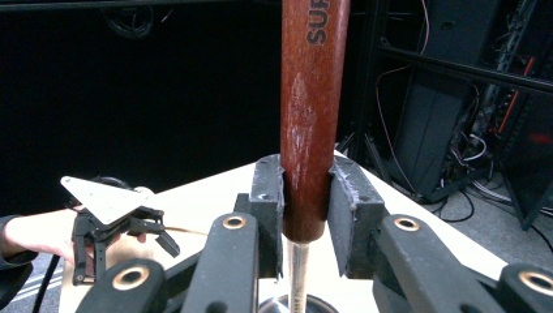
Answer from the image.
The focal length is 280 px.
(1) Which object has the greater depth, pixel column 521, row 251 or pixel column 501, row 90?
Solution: Probably pixel column 501, row 90.
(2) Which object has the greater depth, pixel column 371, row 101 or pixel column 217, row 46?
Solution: Probably pixel column 371, row 101.
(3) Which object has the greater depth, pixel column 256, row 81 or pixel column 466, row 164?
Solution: Probably pixel column 466, row 164.
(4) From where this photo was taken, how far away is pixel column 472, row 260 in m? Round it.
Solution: 0.4 m from the camera.
